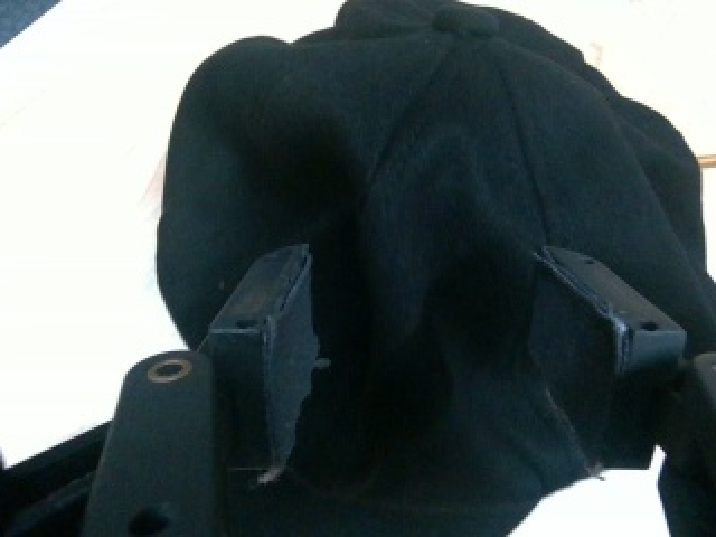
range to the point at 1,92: 28 cm
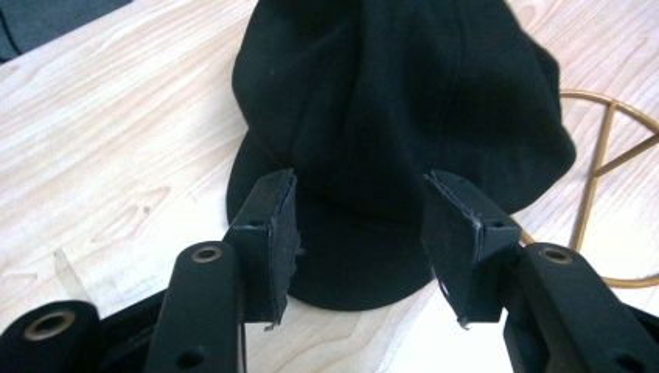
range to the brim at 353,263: 22 cm
